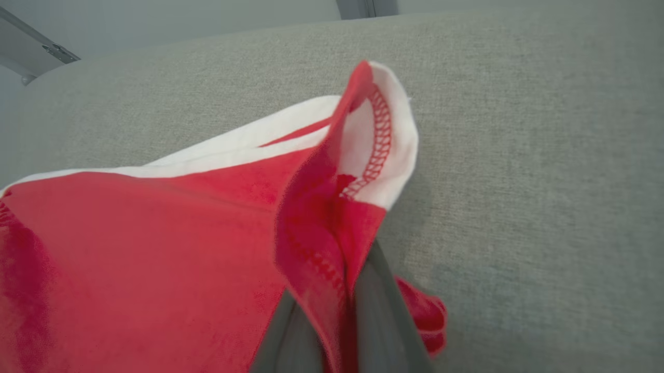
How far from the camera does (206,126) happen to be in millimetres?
182

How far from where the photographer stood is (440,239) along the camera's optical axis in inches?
4.36

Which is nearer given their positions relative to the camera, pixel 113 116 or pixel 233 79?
pixel 233 79

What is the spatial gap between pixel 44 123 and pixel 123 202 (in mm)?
259

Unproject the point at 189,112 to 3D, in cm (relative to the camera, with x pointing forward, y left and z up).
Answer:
(19.6, 10.9, 5.7)

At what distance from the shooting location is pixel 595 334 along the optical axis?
0.09 m

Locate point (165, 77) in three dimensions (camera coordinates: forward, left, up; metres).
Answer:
(0.232, 0.152, 0.100)

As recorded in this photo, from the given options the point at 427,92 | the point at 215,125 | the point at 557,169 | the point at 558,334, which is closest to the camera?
the point at 558,334

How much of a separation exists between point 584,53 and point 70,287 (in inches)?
12.13

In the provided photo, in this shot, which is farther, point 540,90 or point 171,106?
point 171,106

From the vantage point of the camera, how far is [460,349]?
0.10m

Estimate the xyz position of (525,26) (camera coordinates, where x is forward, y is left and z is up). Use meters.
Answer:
(0.150, -0.119, 0.098)

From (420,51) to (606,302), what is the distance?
15.5cm

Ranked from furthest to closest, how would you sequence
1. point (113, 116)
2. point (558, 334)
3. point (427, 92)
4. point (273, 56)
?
point (113, 116)
point (273, 56)
point (427, 92)
point (558, 334)

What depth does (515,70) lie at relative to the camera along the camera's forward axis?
136 mm

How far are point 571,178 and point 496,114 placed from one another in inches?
1.72

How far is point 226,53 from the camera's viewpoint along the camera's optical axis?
0.23 metres

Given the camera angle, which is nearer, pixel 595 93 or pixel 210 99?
pixel 595 93

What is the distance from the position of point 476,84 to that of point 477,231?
83mm

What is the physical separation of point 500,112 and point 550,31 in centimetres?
7.2

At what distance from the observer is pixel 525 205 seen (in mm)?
107

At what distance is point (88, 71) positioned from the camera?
0.30m

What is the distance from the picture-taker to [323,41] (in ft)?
0.64
